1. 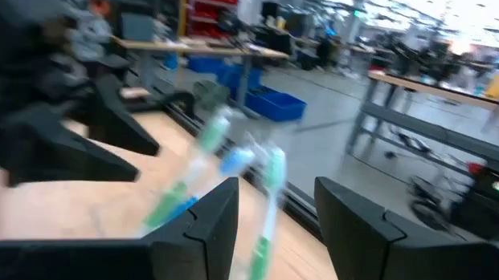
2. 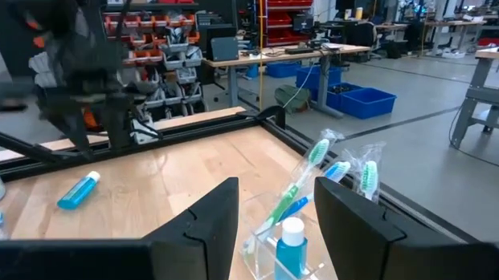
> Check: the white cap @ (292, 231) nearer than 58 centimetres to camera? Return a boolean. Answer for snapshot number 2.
true
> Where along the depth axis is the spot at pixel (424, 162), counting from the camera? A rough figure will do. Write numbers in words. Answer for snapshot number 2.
two hundred six centimetres
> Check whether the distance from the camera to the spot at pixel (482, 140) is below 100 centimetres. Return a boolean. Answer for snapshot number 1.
false
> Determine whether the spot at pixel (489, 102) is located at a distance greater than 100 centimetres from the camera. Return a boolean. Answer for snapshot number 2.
true
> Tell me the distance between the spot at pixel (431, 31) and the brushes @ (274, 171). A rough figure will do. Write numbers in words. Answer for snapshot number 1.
five hundred fifty-three centimetres
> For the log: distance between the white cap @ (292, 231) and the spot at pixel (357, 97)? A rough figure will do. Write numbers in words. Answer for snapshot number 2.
three hundred eighteen centimetres
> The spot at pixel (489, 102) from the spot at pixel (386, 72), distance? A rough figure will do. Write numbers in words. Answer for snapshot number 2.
two hundred eighty-six centimetres
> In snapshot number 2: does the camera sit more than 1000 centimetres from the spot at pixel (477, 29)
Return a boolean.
false
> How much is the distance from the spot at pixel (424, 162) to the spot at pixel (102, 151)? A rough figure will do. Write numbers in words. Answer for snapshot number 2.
two hundred twenty-eight centimetres
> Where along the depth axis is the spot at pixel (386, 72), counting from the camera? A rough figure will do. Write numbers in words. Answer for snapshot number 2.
four hundred sixty-seven centimetres
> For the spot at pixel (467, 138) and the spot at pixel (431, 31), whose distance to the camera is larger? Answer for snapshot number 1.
the spot at pixel (431, 31)
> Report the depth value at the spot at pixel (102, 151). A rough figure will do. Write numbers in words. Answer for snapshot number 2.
sixty centimetres
